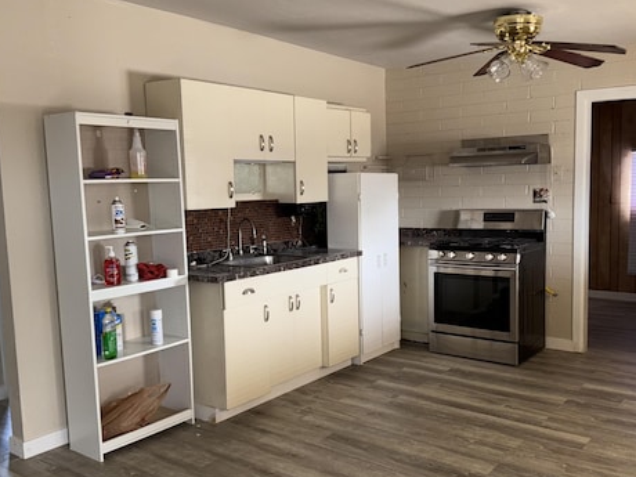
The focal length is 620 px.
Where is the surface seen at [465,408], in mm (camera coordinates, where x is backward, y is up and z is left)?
(-3977, -1099, -952)

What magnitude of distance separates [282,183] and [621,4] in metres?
2.49

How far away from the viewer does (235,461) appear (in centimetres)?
330

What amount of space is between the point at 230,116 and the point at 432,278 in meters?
2.25

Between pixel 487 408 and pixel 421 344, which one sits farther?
pixel 421 344

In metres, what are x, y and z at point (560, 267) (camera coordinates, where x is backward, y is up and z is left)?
(-5.24, -0.25, -2.07)

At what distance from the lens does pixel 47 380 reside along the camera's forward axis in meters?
3.47

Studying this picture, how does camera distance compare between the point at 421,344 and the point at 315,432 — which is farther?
the point at 421,344

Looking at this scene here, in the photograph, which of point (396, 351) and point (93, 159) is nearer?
point (93, 159)

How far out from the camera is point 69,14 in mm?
3489

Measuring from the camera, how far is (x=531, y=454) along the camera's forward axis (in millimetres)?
3283

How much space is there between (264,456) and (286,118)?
7.55 ft

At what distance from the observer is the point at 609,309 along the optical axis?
6.87 metres

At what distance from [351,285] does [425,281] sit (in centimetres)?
97

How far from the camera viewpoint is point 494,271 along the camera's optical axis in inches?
192

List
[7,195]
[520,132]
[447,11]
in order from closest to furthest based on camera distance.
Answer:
[7,195]
[447,11]
[520,132]

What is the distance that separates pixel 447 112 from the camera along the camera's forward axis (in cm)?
570

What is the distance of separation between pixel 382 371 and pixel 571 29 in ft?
9.32

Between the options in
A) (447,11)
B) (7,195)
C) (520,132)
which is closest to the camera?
(7,195)

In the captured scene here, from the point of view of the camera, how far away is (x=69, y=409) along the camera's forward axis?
3500mm

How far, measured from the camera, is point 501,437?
351 cm

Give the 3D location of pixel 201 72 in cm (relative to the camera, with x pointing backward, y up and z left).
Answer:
(-419, 110, 77)

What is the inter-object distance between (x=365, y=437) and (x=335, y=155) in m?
2.30
